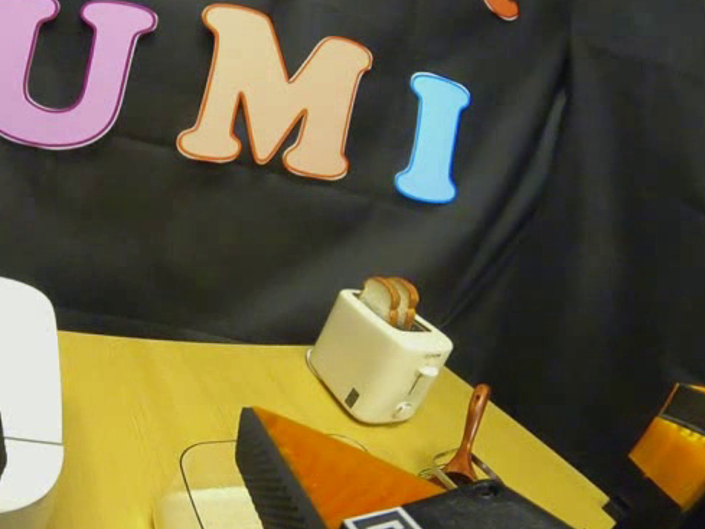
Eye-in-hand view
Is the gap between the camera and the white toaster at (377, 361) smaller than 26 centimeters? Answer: no
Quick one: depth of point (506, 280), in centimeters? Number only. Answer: 100.4
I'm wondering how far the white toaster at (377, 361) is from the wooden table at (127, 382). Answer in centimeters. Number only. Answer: 34.2
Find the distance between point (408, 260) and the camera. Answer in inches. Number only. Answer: 37.5
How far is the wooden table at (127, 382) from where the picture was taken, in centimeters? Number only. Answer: 54.9
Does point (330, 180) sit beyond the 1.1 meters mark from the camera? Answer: no
